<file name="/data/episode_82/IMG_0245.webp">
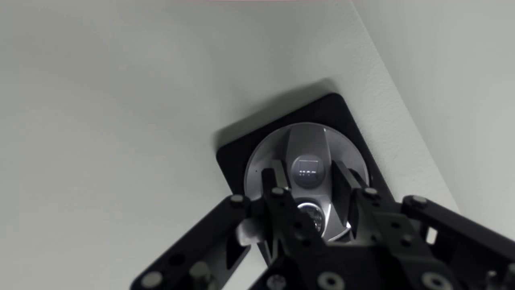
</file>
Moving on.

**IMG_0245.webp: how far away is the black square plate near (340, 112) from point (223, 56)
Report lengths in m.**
0.087

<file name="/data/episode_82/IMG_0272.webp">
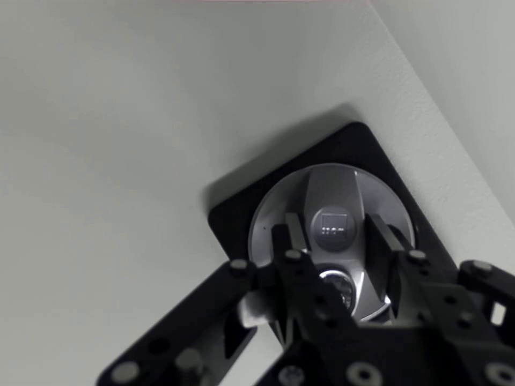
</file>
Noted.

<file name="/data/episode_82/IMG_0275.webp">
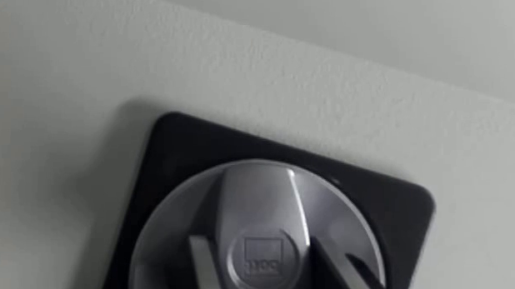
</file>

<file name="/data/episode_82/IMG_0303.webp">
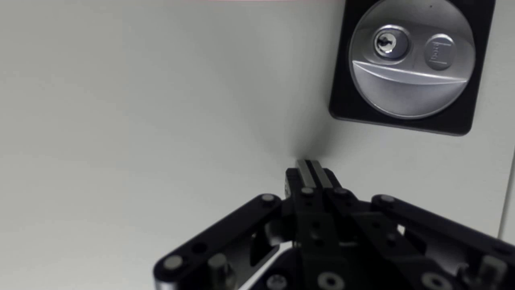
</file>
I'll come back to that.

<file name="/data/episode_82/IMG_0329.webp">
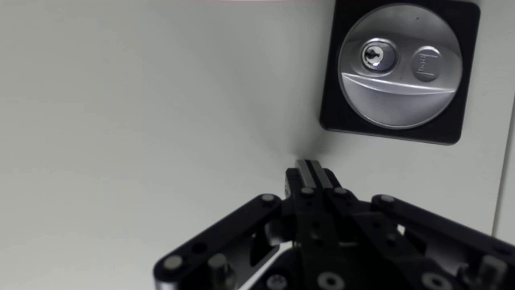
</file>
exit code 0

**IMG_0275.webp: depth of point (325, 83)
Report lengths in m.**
0.207

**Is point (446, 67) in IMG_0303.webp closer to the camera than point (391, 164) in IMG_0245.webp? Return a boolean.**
True

